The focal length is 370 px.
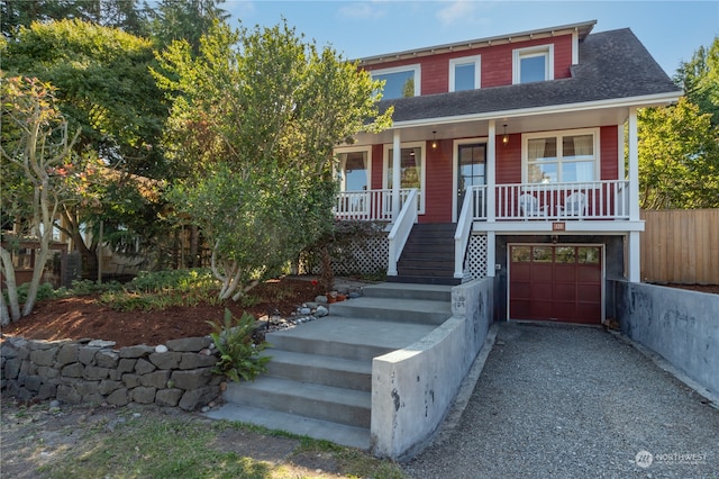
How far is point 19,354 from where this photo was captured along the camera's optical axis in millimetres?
4559

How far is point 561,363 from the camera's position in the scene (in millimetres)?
5895

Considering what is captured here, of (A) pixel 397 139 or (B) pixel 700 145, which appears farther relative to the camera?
(B) pixel 700 145

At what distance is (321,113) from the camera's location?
6293 mm

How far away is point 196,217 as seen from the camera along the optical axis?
5.16 meters

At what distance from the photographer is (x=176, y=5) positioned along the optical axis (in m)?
16.0

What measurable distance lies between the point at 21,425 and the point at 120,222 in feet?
29.8

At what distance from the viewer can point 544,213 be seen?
873 centimetres

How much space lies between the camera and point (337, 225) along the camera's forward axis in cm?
779

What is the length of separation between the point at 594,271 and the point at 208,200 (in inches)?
351

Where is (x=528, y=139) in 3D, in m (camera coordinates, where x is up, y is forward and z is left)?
(2.72, 10.14, -4.63)

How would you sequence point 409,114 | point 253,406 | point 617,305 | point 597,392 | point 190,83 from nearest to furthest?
point 253,406 < point 597,392 < point 190,83 < point 617,305 < point 409,114

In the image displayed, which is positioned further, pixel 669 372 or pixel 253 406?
pixel 669 372

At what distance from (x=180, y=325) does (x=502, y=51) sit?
11.2 meters

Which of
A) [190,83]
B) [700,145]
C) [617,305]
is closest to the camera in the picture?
[190,83]

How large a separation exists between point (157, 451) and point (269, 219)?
2.90m

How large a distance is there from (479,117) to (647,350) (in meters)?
5.89

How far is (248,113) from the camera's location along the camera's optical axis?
5.78 m

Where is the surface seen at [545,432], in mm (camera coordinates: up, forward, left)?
(-1926, 3701, -1859)

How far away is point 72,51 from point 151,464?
11951 mm

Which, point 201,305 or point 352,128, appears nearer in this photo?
point 201,305

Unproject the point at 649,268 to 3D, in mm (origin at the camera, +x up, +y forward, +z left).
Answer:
(-679, 8781, -6888)

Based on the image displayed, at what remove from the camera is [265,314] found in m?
5.45
